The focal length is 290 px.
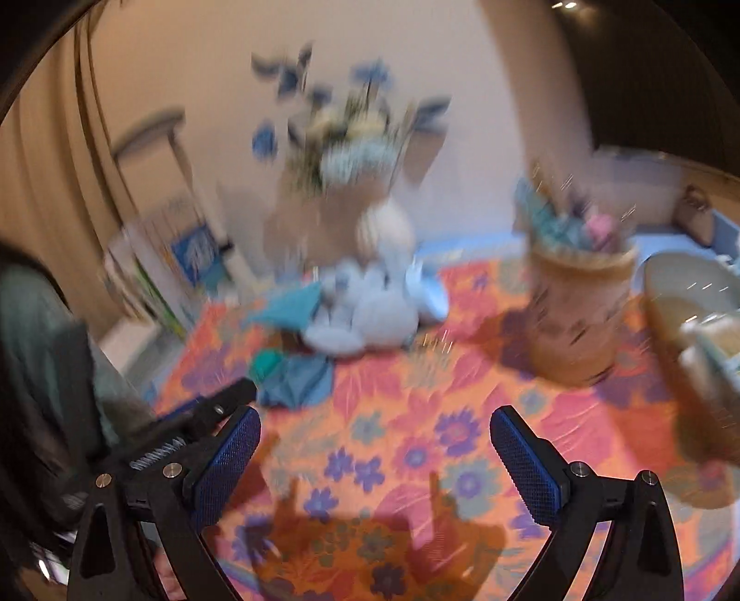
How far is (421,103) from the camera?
34.6 cm

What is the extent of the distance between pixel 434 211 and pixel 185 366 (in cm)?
53.1

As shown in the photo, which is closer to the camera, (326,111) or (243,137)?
(326,111)

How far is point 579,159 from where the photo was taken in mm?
332

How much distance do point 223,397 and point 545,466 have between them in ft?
0.560

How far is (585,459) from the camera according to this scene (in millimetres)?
146

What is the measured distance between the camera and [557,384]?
0.657 feet

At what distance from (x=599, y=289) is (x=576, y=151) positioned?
0.394m

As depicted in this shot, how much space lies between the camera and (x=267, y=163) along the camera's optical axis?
464 mm

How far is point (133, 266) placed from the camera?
43.1 centimetres

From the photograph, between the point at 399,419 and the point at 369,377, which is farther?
the point at 369,377

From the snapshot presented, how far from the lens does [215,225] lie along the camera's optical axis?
0.508 m

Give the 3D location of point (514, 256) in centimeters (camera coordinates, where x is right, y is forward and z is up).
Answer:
(20.4, 36.7, 10.2)

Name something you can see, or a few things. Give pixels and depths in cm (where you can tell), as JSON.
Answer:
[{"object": "plush", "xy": [370, 315], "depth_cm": 29.0}, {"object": "beige bowl-like container", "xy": [664, 333]}, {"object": "round woven basket", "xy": [578, 315], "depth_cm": 15.5}]

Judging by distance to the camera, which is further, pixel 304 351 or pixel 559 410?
pixel 304 351

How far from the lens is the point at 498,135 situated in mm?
356

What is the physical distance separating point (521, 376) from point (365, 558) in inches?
7.59

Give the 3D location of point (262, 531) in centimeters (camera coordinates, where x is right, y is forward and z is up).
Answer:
(-9.2, 17.9, -16.9)
